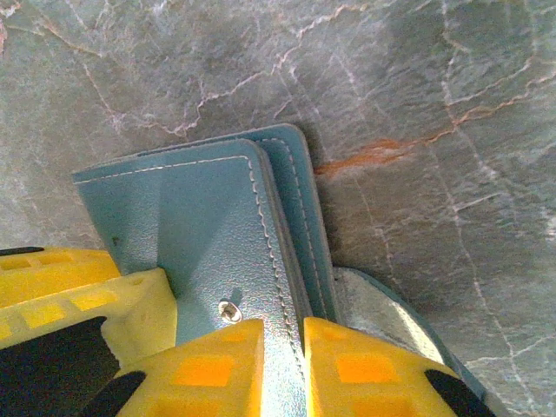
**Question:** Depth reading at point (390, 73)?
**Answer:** Roughly 72 mm.

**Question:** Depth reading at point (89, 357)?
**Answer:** Roughly 76 mm.

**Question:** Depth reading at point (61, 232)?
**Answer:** Roughly 150 mm.

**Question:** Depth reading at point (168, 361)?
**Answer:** Roughly 68 mm.

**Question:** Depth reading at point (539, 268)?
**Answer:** Roughly 76 mm.

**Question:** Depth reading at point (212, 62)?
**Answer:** Roughly 88 mm.

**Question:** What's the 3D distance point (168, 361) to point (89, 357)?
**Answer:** It comes to 22 mm.

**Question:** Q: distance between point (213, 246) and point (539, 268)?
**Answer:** Estimated: 80 mm.

